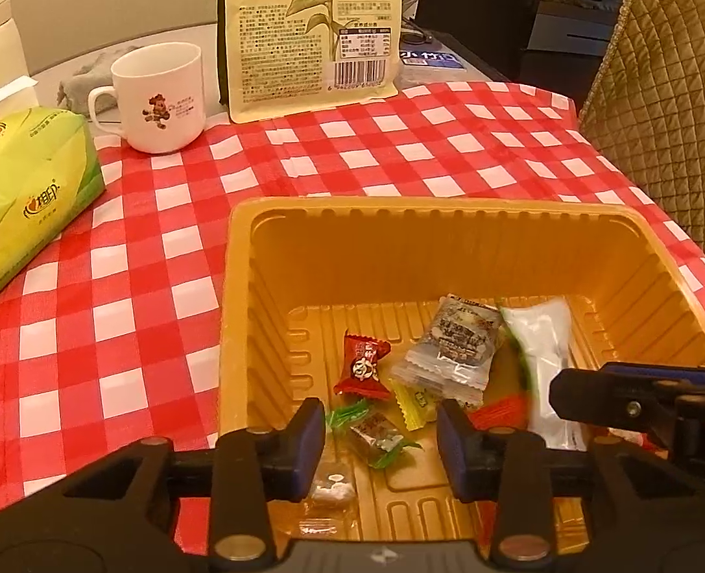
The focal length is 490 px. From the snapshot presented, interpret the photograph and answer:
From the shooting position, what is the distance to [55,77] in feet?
1.747

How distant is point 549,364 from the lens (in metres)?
0.253

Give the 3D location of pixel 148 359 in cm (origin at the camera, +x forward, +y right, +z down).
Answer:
(26.7, -12.1, 4.3)

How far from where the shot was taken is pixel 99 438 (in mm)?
230

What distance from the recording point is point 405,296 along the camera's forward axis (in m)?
0.306

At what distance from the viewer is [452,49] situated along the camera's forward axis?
654 mm

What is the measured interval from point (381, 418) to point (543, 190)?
0.904 ft

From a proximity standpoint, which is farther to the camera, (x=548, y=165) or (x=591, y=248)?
(x=548, y=165)

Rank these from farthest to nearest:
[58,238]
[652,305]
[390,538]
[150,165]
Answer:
[150,165], [58,238], [652,305], [390,538]

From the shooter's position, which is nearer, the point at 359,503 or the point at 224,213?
the point at 359,503

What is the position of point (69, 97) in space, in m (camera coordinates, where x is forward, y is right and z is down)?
(0.435, -0.312, -0.206)

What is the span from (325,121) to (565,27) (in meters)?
3.234

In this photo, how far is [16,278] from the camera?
0.972 feet

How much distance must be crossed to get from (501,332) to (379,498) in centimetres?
12.1

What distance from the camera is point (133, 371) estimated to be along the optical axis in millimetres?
260

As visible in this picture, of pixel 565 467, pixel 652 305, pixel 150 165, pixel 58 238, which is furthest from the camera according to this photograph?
pixel 150 165

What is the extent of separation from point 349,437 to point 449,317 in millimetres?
89

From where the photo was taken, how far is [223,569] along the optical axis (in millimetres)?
56

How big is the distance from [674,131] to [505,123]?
0.455 m

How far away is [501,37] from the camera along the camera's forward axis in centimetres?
90.0

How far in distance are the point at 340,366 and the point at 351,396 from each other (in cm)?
2.1

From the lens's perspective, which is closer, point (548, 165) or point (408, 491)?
point (408, 491)

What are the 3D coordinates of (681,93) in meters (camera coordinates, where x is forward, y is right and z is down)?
(0.653, 0.569, -0.341)
